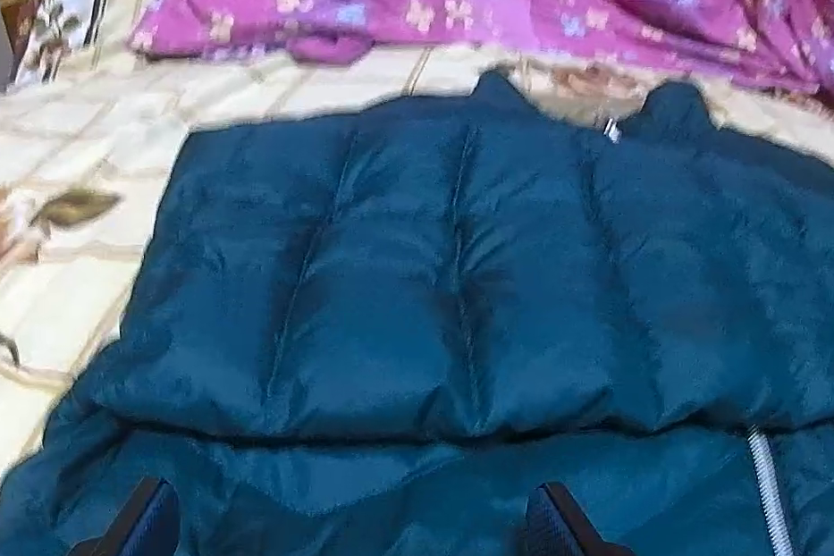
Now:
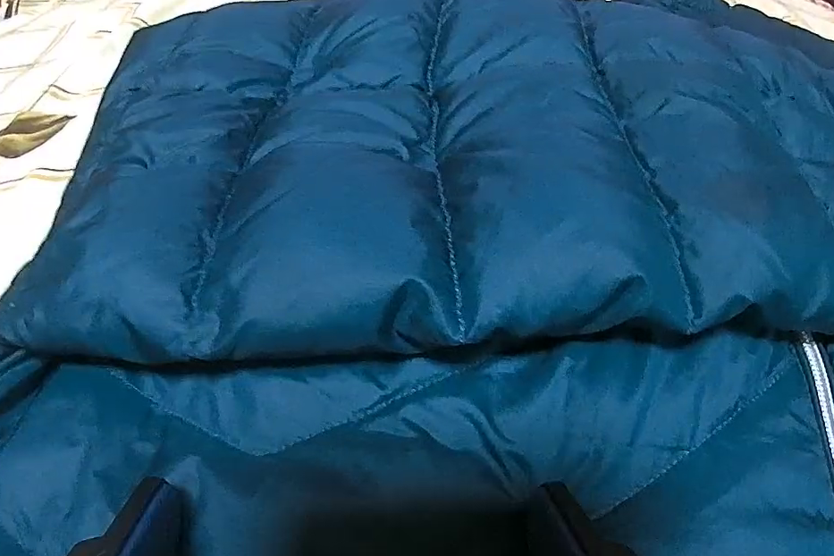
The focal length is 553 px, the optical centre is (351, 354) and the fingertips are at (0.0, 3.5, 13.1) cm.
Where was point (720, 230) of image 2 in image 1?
[681, 349]
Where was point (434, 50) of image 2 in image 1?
[458, 184]
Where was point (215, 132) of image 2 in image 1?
[276, 244]
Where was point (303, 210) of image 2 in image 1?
[355, 322]
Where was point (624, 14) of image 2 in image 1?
[619, 154]
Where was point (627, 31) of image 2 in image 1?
[621, 172]
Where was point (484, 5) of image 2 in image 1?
[501, 141]
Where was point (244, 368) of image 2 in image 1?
[301, 445]
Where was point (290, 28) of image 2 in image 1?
[334, 148]
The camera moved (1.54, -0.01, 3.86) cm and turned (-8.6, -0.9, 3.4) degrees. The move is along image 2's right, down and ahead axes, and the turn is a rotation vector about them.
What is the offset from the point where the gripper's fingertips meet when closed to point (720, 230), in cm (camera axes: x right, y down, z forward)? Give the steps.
In image 1: (681, 349)
Lens distortion: too large to triangulate
Depth by eye ≈ 11.5 cm
Right of the camera ≈ 9.4 cm
Down from the camera ≈ -3.1 cm
Offset = (right, down, depth) - fingertips = (9.4, -3.1, 11.5) - (0.0, 3.5, 13.1) = (9.4, -6.6, -1.6) cm
Between the fingers? no
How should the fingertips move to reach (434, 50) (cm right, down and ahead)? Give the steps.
In image 1: (458, 184)
Lens distortion: too large to triangulate
Depth by eye ≈ 19.1 cm
Right of the camera ≈ 3.2 cm
Down from the camera ≈ -11.9 cm
Offset = (right, down, depth) - fingertips = (3.2, -11.9, 19.1) - (0.0, 3.5, 13.1) = (3.2, -15.4, 6.0) cm
Between the fingers? no
